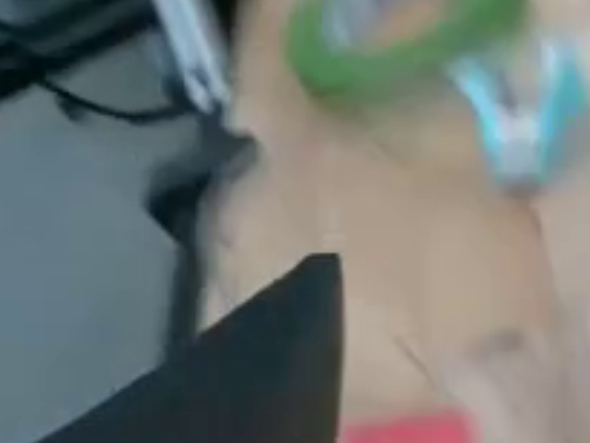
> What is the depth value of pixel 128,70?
62.0 cm
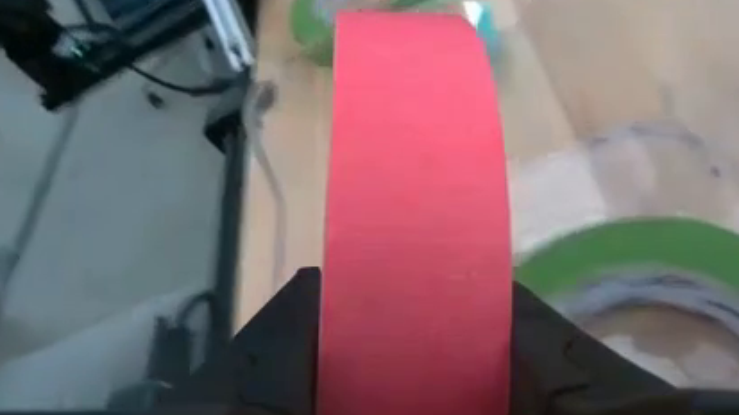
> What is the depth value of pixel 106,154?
230.7 cm
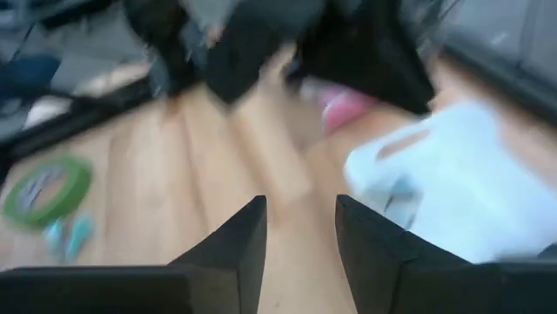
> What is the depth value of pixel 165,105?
50.4 cm
